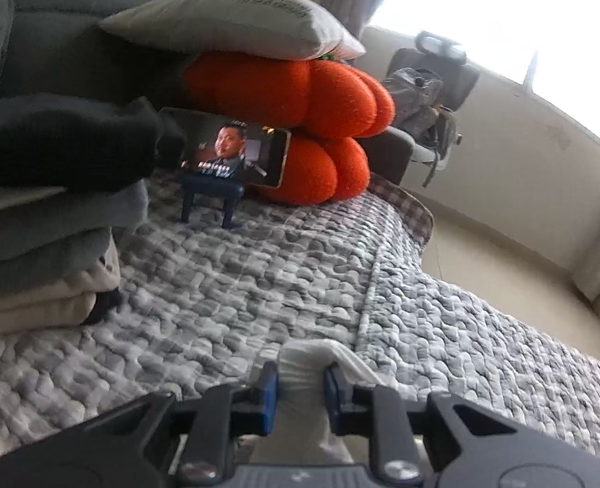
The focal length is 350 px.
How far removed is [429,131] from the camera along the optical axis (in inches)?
57.67

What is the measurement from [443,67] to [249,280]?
170.7cm

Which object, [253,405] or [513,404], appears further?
[513,404]

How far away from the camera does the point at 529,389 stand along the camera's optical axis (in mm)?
267

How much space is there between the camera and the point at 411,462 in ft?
0.193

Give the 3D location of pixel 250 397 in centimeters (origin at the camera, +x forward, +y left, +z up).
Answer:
(9.7, 1.5, -4.6)

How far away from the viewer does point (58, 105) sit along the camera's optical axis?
14.5 centimetres

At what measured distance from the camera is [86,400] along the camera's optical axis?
174 mm

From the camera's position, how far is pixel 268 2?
39.0 cm

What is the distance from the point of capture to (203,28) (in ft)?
1.380

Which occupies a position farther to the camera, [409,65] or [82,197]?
[409,65]

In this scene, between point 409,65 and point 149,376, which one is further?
point 409,65

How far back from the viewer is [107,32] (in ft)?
1.428

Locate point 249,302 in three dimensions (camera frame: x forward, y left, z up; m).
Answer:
(0.303, 0.045, -0.051)

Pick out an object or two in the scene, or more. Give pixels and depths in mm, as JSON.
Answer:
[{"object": "office chair", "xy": [456, 81], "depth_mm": 1462}, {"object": "grey quilted bed", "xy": [257, 286], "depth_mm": 325}, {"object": "phone", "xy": [234, 152], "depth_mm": 399}, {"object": "white garment", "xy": [303, 365], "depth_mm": 131}]

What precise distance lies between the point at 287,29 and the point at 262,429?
1.474ft

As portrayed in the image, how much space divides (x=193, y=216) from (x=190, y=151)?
0.265ft

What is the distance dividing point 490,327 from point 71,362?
40.1 centimetres
